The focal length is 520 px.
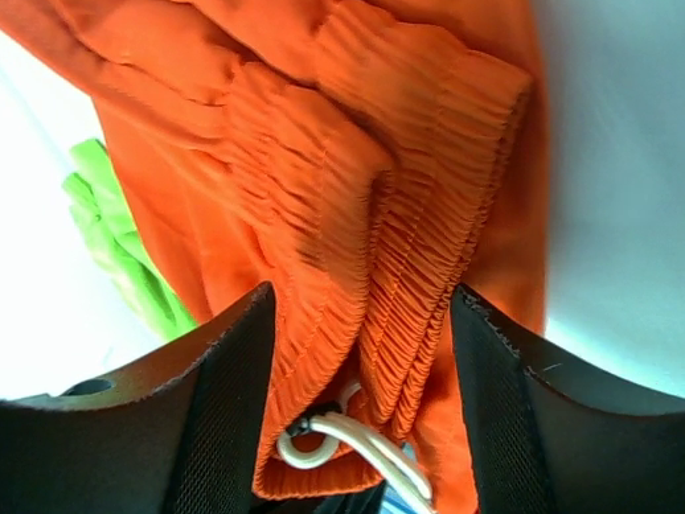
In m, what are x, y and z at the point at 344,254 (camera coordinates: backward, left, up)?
(-0.155, 0.000, 0.001)

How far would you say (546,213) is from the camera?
5.26 inches

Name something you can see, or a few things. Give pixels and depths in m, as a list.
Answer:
- gathered waistband (386, 181): 0.145 m

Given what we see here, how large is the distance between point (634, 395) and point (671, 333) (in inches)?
2.53

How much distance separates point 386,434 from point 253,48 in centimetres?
13.8

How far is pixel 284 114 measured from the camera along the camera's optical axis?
0.149 metres

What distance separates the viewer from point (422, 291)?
151 mm

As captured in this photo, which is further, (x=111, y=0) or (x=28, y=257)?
(x=28, y=257)

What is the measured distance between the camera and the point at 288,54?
0.486ft

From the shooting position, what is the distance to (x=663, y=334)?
127 mm

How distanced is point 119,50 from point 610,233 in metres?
0.168

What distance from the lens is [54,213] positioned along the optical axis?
792 mm

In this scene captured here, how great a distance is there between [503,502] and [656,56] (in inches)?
3.71

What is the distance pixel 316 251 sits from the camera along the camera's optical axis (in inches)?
6.26

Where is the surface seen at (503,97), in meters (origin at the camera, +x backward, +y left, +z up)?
(-0.121, -0.039, 0.039)

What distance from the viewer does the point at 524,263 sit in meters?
0.142

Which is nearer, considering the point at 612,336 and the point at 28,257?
the point at 612,336

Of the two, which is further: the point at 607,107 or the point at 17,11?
the point at 17,11
